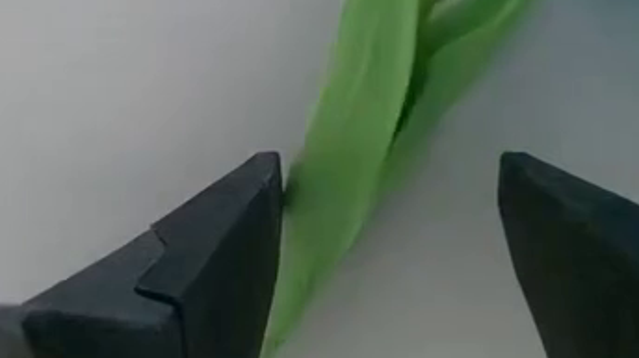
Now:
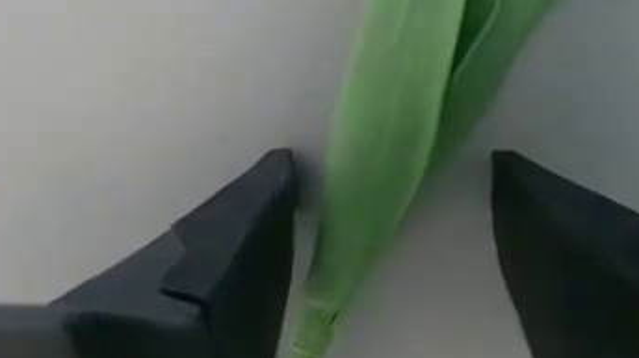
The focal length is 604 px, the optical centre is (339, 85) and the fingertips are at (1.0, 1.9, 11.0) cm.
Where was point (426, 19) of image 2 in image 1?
[382, 74]
